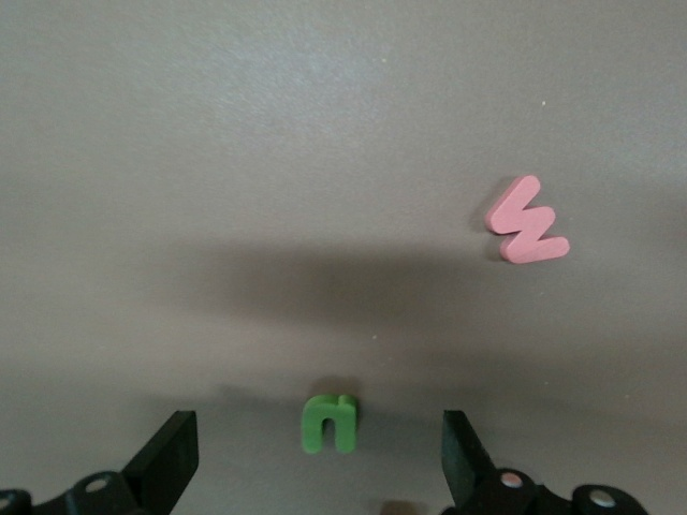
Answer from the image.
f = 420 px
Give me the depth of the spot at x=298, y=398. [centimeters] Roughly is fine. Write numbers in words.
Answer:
nineteen centimetres
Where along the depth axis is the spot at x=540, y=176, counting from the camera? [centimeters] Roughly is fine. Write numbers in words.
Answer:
seventeen centimetres
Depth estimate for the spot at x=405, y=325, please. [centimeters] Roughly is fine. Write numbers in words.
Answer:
eighteen centimetres
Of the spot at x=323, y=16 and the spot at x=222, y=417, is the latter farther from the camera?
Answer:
yes
